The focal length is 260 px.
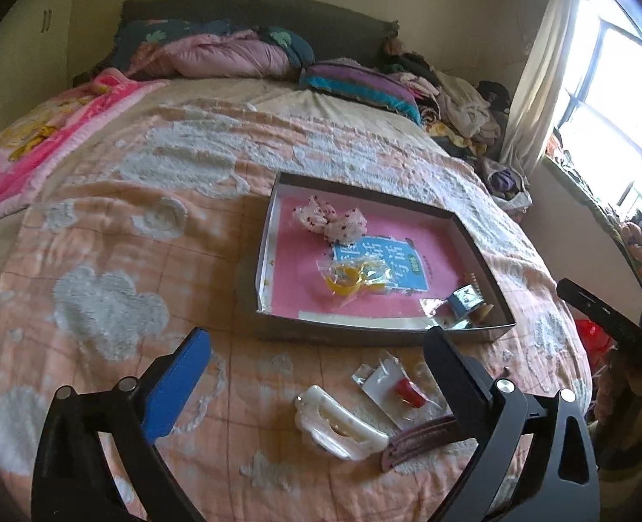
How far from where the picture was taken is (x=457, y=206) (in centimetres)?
52.8

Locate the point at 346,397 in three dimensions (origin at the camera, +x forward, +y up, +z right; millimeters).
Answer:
(197, -114, 21)

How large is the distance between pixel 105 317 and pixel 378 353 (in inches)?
10.11

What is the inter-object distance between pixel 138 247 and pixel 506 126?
2.122 metres

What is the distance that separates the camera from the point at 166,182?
1.050 ft

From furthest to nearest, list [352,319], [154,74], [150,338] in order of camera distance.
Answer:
[154,74]
[352,319]
[150,338]

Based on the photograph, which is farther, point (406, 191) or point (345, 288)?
point (406, 191)

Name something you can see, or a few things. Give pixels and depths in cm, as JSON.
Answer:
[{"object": "spotted scrunchie", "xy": [331, 219], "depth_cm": 30.9}, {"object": "shallow cardboard box", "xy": [375, 330], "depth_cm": 20.5}, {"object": "blue case", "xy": [465, 302], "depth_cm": 27.5}, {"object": "card", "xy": [405, 390], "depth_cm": 19.9}, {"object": "bag", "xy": [352, 279], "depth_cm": 26.6}, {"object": "dark maroon clip", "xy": [418, 443], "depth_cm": 17.6}]

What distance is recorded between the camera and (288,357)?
0.685 ft

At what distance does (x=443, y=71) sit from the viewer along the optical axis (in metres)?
1.651

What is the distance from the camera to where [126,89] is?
0.533 meters

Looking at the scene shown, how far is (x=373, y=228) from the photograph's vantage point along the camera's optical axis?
1.194 ft

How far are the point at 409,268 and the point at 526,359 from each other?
0.761 ft

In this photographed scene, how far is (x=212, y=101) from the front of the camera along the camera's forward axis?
0.574m

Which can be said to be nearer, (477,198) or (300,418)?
(300,418)

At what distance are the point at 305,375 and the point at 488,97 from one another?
7.488ft

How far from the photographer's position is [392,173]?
0.535m

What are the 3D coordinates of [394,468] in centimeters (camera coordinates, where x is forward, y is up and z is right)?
(16.3, -17.4, 6.3)
